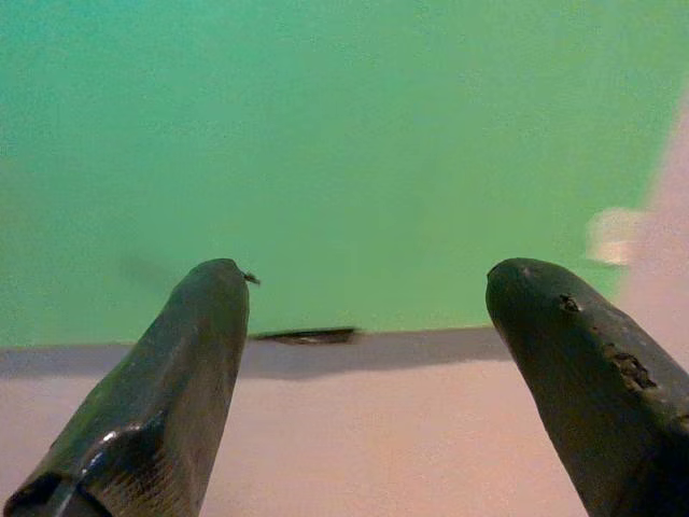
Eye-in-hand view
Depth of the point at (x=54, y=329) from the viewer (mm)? 282mm.
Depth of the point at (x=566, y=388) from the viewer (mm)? 75mm.
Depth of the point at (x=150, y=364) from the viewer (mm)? 63mm.
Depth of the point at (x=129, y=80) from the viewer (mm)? 232mm.
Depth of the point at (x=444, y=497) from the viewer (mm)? 423mm.
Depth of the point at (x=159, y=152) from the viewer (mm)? 250mm.
